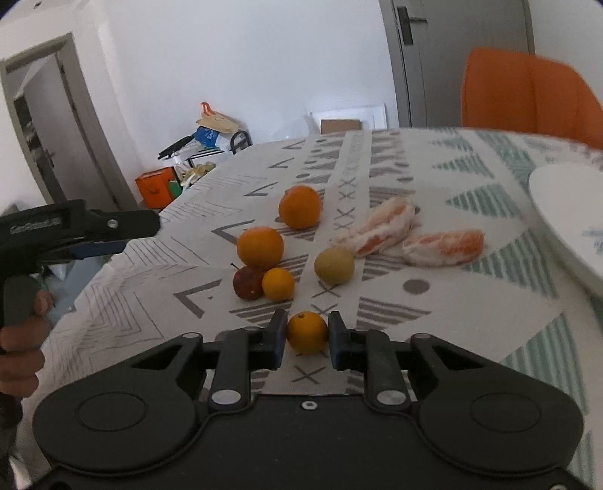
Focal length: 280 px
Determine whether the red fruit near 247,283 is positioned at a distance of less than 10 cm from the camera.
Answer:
No.
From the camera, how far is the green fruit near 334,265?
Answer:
19.6 cm.
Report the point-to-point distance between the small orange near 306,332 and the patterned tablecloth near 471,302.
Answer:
11.7 cm.
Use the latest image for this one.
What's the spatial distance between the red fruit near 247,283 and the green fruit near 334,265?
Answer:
6.5 cm.
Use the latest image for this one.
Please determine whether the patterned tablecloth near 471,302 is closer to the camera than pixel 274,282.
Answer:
Yes.
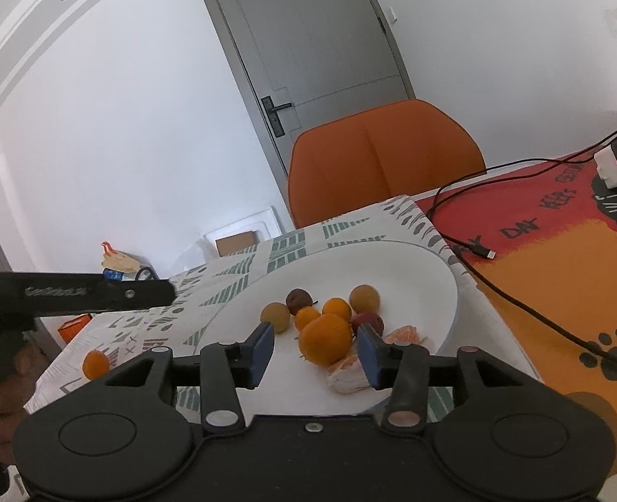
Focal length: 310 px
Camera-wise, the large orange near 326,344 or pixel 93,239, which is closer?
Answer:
The large orange near 326,344.
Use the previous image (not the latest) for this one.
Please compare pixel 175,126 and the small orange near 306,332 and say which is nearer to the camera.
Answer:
The small orange near 306,332.
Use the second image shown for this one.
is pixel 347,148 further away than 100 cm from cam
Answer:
No.
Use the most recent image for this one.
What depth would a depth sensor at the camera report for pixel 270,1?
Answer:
130.4 cm.
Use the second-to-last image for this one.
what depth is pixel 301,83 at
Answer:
151.7 cm.
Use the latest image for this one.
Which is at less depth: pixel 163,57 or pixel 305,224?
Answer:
Pixel 305,224.
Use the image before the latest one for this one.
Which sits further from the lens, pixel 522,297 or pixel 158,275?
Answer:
Pixel 158,275.
